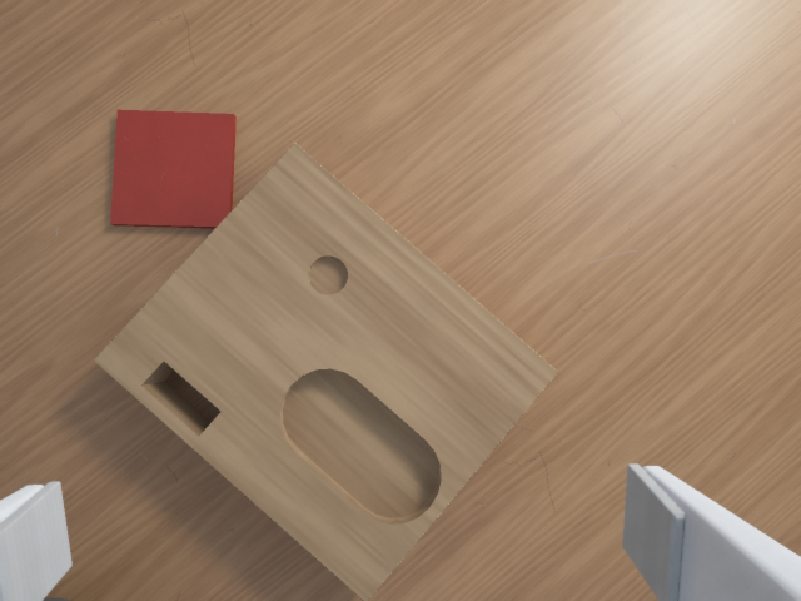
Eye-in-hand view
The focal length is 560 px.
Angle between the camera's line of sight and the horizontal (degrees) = 85
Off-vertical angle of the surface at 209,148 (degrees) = 90
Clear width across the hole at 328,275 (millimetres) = 22
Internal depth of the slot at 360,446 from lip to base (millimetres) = 12
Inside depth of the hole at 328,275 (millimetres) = 5
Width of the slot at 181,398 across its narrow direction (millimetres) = 18
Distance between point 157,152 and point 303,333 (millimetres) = 151
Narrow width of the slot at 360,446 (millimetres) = 52
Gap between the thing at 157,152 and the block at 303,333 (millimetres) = 4
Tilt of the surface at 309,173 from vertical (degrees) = 90
